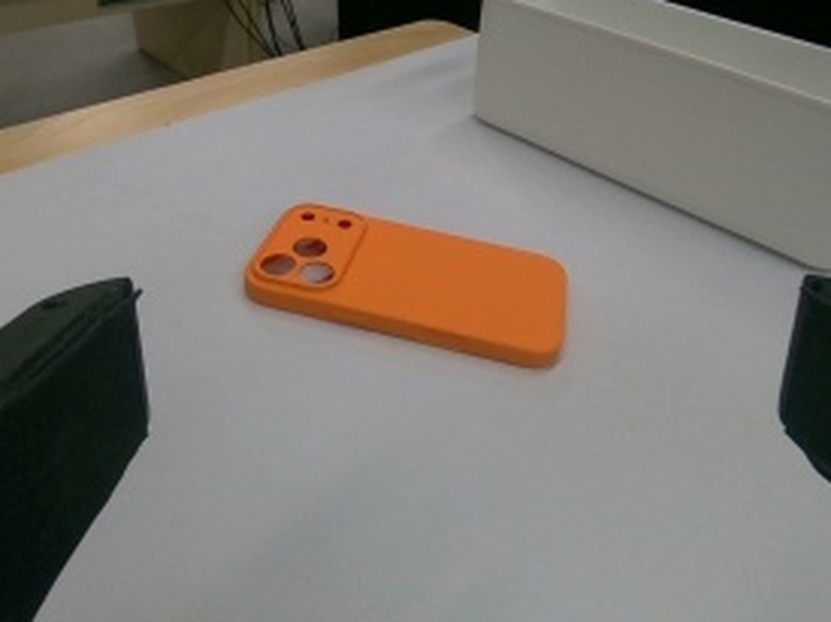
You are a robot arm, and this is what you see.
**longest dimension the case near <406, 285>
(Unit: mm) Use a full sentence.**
The span of the case near <406, 285> along its longest direction is 150 mm.

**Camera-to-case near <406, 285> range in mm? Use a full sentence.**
From where the picture was taken, the case near <406, 285> is about 314 mm away.

